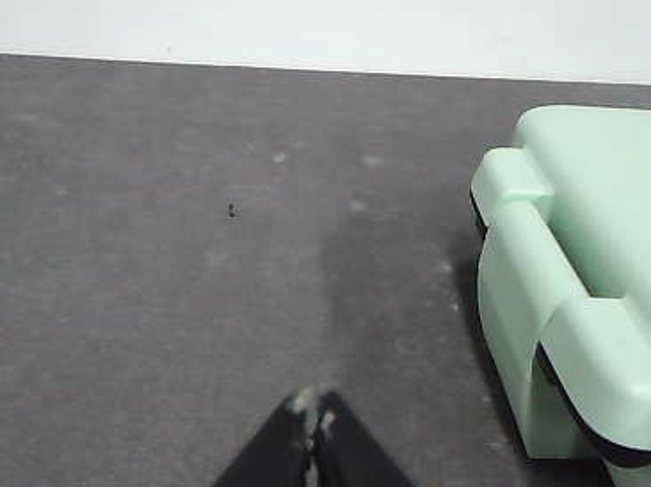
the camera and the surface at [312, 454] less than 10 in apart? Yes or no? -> Yes
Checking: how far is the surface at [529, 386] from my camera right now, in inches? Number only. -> 11.5
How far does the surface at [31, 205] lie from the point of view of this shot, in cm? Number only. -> 46.0
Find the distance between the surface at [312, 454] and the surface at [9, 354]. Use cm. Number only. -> 27.2
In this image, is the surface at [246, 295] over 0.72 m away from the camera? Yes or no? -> No
